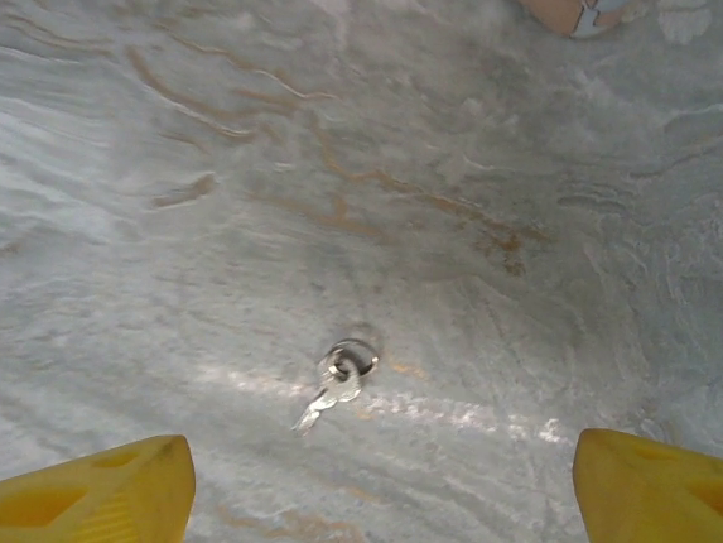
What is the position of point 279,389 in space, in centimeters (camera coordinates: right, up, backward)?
(-2.7, -3.9, -16.4)

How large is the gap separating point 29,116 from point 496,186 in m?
0.162

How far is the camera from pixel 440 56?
0.135m

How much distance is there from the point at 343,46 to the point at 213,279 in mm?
84

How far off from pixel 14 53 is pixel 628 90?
0.646 ft

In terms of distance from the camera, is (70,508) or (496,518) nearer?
(70,508)

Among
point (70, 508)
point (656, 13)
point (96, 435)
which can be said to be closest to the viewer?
point (70, 508)

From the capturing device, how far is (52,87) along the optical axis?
171 mm

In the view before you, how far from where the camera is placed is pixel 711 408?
0.425 ft

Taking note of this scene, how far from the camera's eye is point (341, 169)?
14.8cm

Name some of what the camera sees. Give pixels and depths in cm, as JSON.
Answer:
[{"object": "small grey key", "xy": [333, 384], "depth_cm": 15.9}]

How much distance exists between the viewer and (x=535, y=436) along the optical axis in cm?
14.4

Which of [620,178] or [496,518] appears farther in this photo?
[496,518]

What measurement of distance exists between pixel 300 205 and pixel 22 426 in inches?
5.83

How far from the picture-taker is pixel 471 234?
0.140 metres

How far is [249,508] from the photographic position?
0.175 m

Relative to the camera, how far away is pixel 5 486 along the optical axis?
2.88 inches

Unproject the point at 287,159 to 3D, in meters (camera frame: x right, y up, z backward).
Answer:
(-0.023, 0.034, -0.152)
